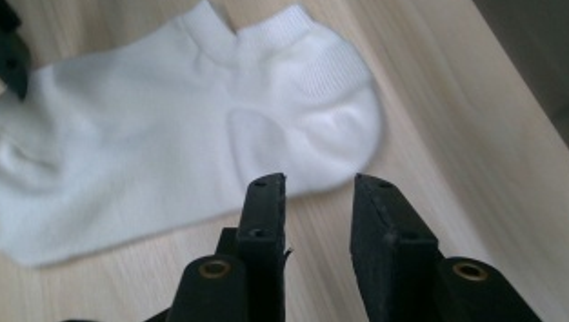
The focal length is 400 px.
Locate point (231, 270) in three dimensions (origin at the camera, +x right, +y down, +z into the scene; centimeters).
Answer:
(-0.9, 1.9, 6.6)

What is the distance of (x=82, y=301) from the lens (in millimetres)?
142

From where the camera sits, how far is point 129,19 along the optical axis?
0.574ft

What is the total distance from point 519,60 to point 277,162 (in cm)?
9.9

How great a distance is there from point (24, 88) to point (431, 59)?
0.485 ft

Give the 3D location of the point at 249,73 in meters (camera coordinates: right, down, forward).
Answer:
(-0.013, -0.033, 0.150)

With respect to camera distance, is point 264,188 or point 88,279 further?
point 88,279

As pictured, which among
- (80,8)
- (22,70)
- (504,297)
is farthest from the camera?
(80,8)

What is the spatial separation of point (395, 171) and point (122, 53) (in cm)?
12.3

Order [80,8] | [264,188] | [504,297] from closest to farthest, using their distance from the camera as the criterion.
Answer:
1. [504,297]
2. [264,188]
3. [80,8]

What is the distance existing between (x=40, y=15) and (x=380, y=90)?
0.508ft

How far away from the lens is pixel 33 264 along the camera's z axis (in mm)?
146

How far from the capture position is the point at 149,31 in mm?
172

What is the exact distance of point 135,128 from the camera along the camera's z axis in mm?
159

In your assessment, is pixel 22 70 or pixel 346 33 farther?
pixel 346 33

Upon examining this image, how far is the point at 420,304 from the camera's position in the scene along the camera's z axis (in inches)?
2.78

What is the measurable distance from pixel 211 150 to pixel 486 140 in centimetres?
10.3

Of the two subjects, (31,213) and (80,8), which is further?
(80,8)

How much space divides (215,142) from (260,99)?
25mm

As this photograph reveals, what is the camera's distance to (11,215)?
13.9cm

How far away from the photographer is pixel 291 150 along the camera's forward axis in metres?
0.152

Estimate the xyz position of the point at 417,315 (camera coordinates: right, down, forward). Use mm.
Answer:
(24, 28, 71)

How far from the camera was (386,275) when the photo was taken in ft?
0.235
